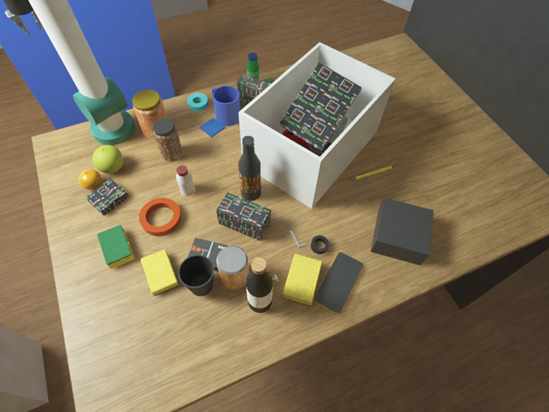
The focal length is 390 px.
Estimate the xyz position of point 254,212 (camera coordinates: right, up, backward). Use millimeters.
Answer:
(-54, -17, -1028)

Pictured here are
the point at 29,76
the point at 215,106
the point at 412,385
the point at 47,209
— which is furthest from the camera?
the point at 29,76

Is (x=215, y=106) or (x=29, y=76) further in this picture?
(x=29, y=76)

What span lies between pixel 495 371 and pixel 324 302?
49.41 inches

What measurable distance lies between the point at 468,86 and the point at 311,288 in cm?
96.0

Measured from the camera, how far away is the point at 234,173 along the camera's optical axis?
46.76 inches

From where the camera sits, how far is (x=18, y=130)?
2.426 m

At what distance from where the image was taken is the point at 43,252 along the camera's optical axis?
6.538 ft

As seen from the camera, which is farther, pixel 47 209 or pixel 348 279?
pixel 47 209

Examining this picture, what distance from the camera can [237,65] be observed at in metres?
2.796

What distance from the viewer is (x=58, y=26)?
3.087ft

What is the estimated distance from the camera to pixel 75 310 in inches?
37.61

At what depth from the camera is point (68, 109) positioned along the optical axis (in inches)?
92.16

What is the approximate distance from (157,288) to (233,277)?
0.202 metres

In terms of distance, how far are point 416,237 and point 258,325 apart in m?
0.462

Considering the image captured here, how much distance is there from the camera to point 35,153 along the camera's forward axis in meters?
1.212

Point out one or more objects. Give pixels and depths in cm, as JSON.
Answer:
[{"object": "mug", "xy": [226, 110], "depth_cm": 122.9}, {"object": "box", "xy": [107, 196], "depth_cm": 110.0}, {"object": "bottle", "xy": [249, 170], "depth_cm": 101.5}]

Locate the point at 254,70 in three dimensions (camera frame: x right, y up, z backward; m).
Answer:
(-0.068, 0.457, -1.312)
